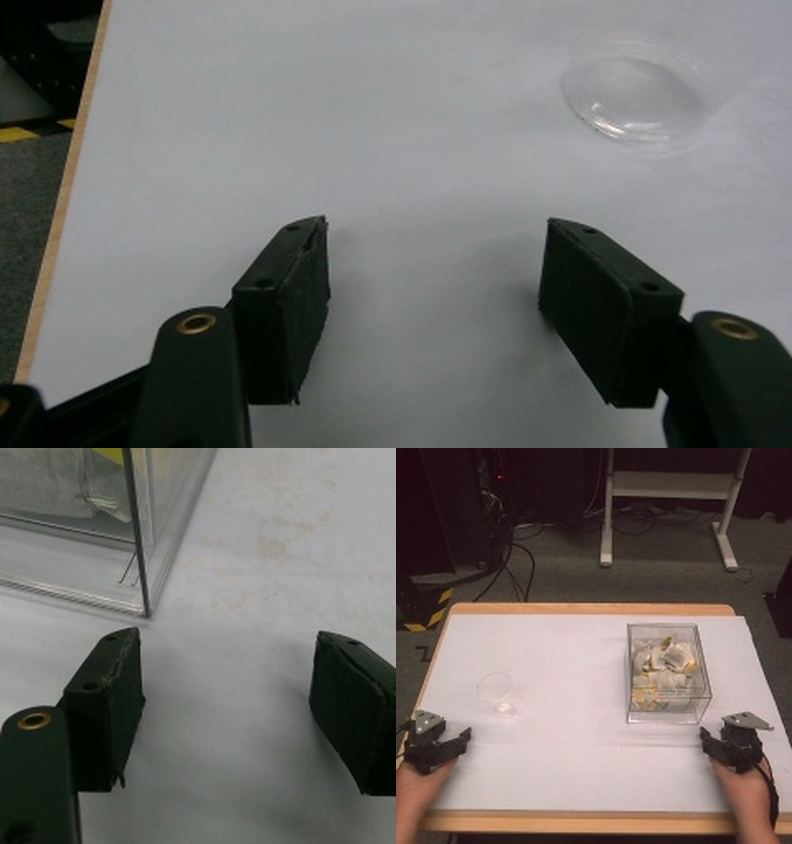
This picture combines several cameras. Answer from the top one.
[INFO] depth of point (714,340): 67 millimeters
[INFO] straight-line distance point (260,319) to point (301,202): 107 millimeters
[INFO] point (301,202) to point (260,319) depth separation: 102 millimeters
[INFO] true distance point (473,383) to point (714,340): 89 millimeters
[INFO] lens-to-point (540,77) distance: 230 millimeters
[INFO] larger camera distance point (473,383) or point (642,376): point (473,383)
[INFO] d(point (540,77), point (723,331)): 192 millimeters
[INFO] range to point (723,331): 69 millimeters
